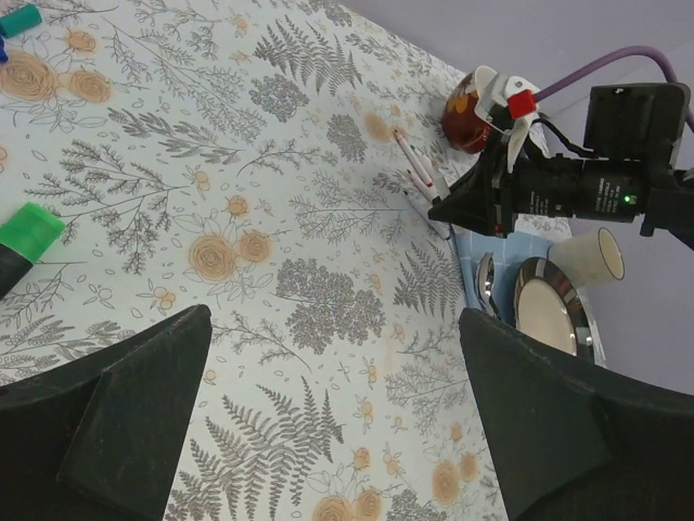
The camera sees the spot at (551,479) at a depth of 9 cm.
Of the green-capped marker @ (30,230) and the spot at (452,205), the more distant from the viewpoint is the spot at (452,205).
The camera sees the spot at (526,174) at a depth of 41 cm.
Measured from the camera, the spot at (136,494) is 10 cm away.
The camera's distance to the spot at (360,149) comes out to 50 cm.
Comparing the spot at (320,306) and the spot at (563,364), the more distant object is the spot at (320,306).
